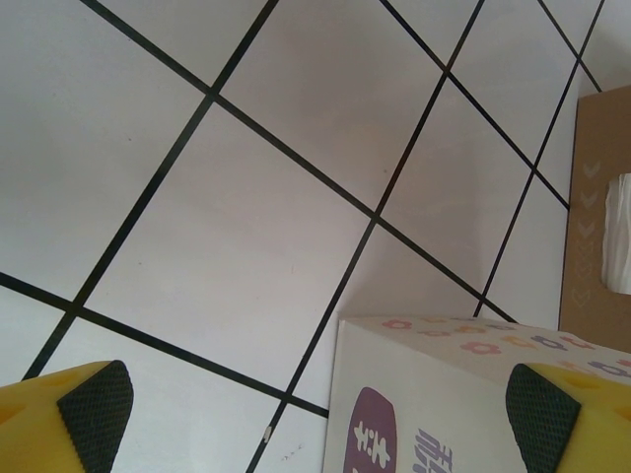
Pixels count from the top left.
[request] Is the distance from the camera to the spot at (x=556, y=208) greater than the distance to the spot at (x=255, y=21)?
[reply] Yes
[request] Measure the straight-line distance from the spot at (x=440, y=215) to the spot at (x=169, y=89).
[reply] 6.2 inches
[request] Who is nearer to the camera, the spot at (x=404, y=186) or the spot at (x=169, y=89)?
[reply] The spot at (x=169, y=89)
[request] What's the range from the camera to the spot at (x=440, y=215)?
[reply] 9.0 inches
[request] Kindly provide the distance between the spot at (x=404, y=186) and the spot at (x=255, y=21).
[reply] 4.3 inches
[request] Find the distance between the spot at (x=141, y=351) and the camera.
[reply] 6.1 inches
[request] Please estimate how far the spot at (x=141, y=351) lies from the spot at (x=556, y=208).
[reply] 11.3 inches
